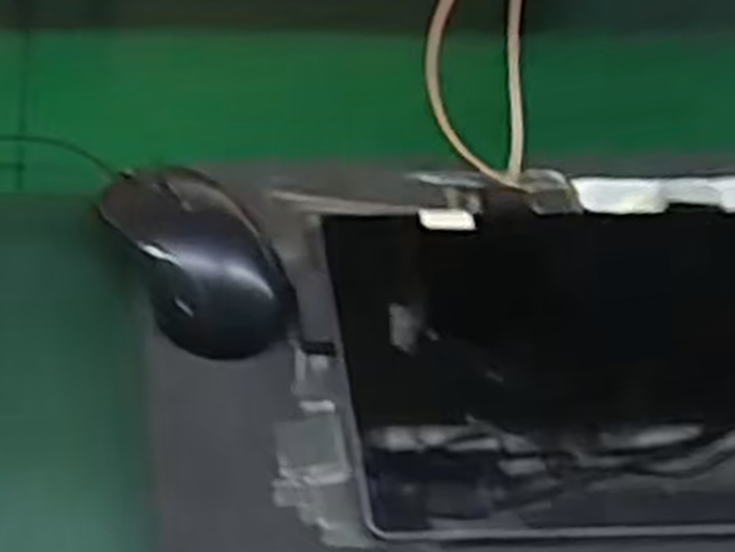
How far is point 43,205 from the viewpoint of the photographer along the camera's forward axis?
0.567 metres

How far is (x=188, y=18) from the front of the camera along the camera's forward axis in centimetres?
75.4

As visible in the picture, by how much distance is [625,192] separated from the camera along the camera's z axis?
59.9cm

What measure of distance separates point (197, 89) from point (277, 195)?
0.243m

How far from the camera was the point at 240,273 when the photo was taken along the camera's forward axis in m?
0.490

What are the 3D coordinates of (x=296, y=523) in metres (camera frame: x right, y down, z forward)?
(-0.031, 0.101, 0.448)

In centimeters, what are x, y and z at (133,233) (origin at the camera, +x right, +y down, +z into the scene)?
(-11.0, -2.0, 49.6)

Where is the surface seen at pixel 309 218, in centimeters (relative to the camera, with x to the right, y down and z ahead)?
(-3.1, -2.8, 53.7)

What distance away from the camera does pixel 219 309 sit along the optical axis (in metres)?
0.483

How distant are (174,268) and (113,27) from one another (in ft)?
1.138

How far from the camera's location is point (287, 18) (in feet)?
2.395

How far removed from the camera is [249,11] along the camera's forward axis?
0.738 m

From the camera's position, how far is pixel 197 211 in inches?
19.31

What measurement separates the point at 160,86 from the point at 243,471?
0.394 m

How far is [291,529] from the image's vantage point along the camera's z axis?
0.447 meters

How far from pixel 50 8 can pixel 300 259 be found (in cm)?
36.5
